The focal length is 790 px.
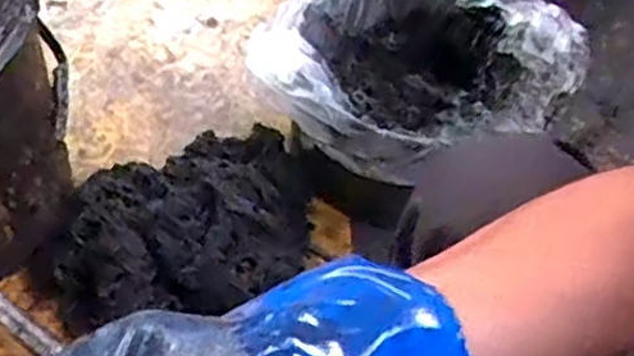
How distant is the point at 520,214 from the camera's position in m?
0.389

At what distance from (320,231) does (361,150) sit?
0.521 feet

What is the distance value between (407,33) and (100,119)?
17.30 inches

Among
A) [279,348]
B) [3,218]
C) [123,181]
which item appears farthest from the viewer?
[123,181]

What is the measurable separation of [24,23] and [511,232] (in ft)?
1.765

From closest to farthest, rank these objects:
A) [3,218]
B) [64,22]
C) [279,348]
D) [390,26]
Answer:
[279,348]
[3,218]
[390,26]
[64,22]

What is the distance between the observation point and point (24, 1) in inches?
29.04

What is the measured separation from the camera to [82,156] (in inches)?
41.74

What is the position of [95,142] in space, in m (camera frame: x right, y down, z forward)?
(-0.296, -0.047, 1.076)

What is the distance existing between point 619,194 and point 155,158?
2.656ft

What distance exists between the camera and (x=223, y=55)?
1.200 metres

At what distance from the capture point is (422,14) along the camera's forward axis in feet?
3.507

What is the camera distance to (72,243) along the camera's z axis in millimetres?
904

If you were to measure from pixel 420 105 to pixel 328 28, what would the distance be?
0.572 ft

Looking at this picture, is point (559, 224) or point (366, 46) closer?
point (559, 224)

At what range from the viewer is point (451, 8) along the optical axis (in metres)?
1.044

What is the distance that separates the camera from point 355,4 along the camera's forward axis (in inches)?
42.28

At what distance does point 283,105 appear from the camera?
3.022 feet

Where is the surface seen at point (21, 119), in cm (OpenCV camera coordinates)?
(-30.2, -6.0, 82.6)

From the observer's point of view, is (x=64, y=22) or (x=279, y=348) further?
(x=64, y=22)

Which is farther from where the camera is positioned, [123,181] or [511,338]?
[123,181]

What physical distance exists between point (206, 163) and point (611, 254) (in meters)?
0.664

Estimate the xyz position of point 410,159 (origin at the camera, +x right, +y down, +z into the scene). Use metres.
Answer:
(0.105, -0.021, 0.886)
